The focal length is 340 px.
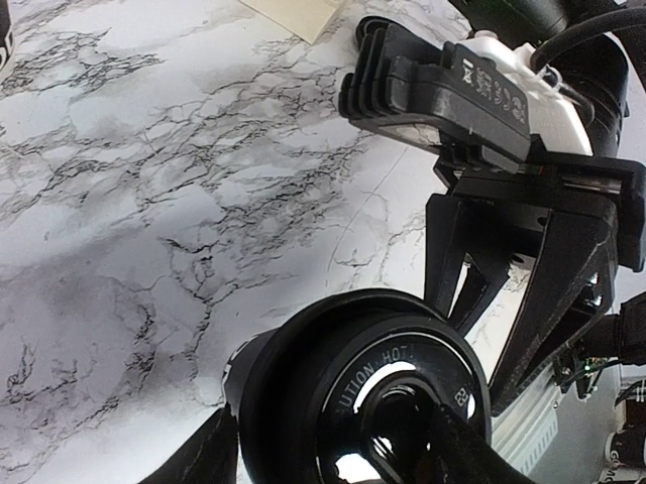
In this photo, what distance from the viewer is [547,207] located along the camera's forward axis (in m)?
0.104

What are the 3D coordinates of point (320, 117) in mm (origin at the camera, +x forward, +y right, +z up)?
(252, -7, 102)

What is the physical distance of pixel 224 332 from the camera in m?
0.188

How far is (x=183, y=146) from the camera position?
197 millimetres

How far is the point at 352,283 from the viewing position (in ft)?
0.771

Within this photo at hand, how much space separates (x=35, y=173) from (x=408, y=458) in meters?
0.233

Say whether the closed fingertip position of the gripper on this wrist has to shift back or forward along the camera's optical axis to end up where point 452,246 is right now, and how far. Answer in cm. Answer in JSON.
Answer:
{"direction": "forward", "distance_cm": 4.3}

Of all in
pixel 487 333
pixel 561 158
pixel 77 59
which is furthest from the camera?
pixel 487 333

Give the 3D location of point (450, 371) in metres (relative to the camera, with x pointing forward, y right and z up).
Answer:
(0.097, 0.038, -0.038)

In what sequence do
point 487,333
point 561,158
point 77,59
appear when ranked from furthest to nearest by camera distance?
point 487,333, point 77,59, point 561,158

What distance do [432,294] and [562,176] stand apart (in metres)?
0.072

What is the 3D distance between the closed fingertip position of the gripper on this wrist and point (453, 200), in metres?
0.100

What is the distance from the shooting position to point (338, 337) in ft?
0.291

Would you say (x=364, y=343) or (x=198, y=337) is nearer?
(x=364, y=343)

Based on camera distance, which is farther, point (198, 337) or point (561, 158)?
point (198, 337)

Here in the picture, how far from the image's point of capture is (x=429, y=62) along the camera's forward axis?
0.231ft

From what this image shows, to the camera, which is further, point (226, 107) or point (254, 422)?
point (226, 107)

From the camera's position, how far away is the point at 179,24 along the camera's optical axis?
0.688 feet

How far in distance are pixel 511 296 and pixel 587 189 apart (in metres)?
0.258

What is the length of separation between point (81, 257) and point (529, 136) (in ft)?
0.698

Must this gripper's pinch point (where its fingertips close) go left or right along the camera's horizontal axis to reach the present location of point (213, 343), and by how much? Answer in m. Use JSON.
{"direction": "left", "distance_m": 0.068}

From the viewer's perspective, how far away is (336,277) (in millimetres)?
230

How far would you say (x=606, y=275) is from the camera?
9.8cm

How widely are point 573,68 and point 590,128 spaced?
0.039 meters

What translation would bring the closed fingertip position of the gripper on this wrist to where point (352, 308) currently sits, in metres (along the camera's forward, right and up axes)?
(0.008, 0.006, 0.035)

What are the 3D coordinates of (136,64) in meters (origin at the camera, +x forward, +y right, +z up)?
(0.189, -0.136, 0.130)

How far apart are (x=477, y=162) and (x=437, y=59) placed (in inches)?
1.22
